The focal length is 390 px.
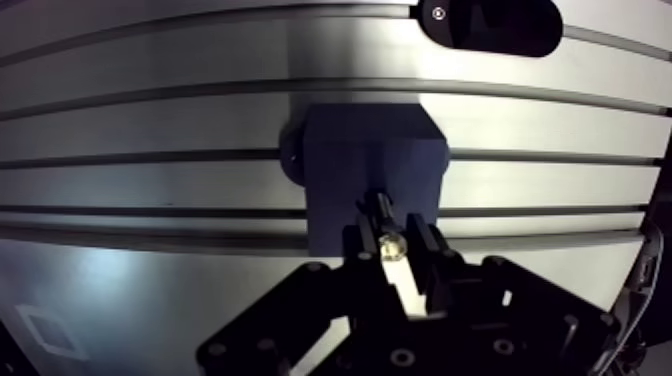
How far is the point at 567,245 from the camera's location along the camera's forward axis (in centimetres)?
29.2

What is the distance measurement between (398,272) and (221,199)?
0.154 meters

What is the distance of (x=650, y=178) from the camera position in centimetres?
26.6

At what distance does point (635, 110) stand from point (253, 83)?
315 mm

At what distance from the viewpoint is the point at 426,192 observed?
0.677 ft

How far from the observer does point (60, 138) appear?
27.1cm

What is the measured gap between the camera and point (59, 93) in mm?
252

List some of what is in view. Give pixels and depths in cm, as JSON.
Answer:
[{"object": "black oval fixture", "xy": [489, 26], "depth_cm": 18.9}, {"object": "slotted aluminium table", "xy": [150, 120], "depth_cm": 26.3}, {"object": "dark blue block", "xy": [372, 175], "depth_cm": 20.2}]

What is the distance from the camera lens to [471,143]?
0.262 meters

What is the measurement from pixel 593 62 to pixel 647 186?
0.488ft

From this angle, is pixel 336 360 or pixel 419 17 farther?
pixel 419 17

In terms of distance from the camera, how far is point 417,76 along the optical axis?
24.2 centimetres

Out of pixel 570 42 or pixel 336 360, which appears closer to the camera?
pixel 336 360

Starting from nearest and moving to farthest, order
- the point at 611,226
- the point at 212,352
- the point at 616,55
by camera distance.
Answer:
1. the point at 212,352
2. the point at 616,55
3. the point at 611,226

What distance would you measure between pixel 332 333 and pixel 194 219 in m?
0.166

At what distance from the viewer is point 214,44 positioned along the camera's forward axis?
0.236 metres

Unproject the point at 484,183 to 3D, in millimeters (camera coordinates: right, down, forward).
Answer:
(125, -7, 277)

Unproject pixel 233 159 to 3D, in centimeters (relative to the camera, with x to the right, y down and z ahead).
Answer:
(-6.5, -2.4, 27.8)
